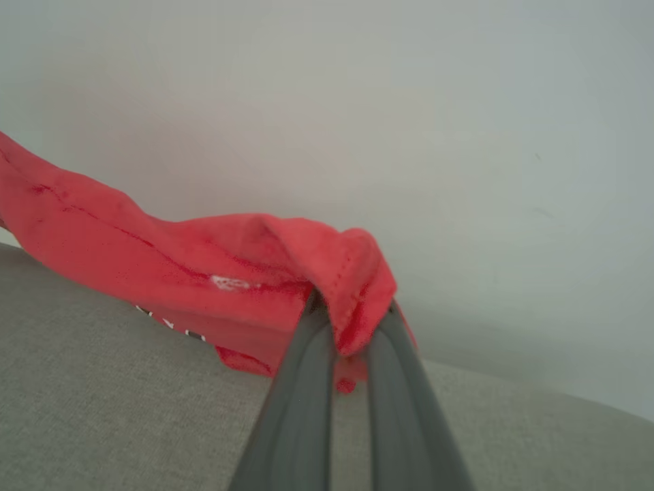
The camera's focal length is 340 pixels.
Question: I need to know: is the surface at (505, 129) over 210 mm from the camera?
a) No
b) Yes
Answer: b) Yes

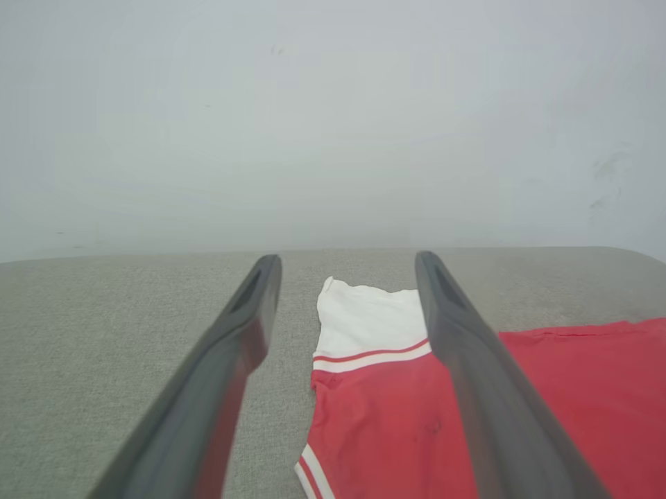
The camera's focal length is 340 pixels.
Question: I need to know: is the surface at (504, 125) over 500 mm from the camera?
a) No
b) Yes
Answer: b) Yes

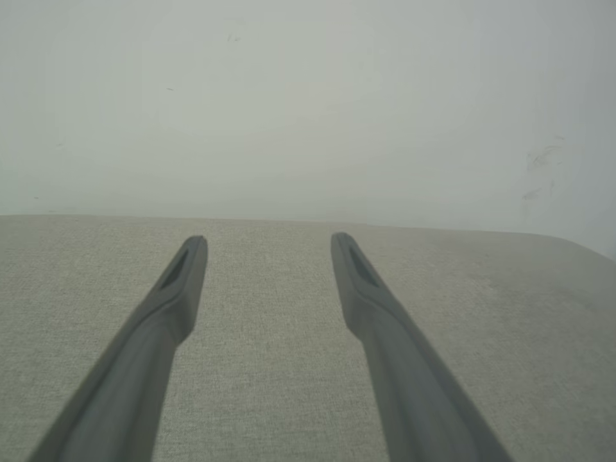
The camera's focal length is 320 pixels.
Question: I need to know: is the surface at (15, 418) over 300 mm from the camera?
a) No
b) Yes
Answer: a) No

